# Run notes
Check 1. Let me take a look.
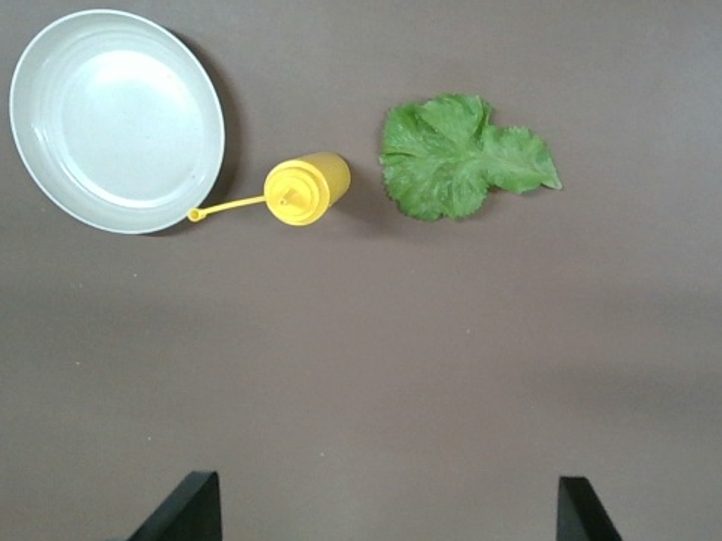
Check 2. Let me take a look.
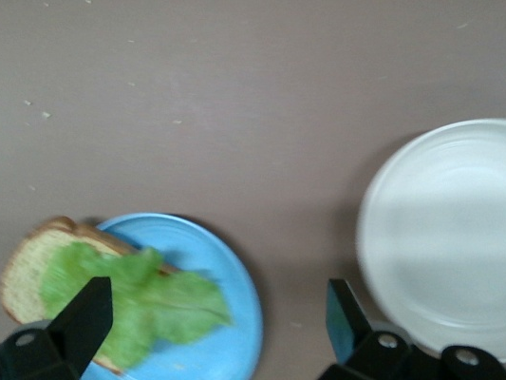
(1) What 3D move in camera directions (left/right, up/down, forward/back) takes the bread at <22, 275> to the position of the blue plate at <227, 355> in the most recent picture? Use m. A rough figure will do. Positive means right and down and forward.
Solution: 0.18, 0.08, 0.02
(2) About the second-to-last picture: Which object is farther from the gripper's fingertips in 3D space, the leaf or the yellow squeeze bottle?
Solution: leaf
